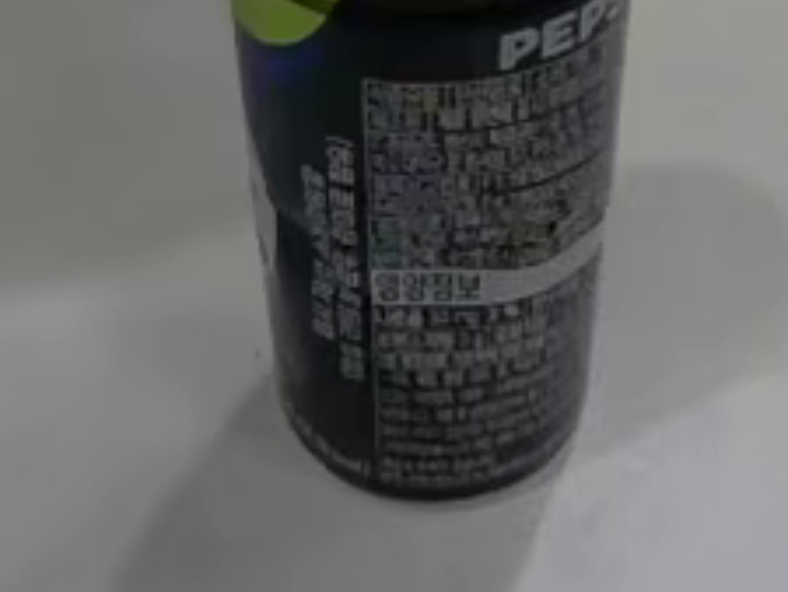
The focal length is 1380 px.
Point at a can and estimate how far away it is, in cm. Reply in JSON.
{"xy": [432, 131], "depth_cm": 16.8}
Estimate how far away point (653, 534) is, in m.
0.216
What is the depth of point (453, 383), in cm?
20.0
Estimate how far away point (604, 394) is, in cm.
23.6
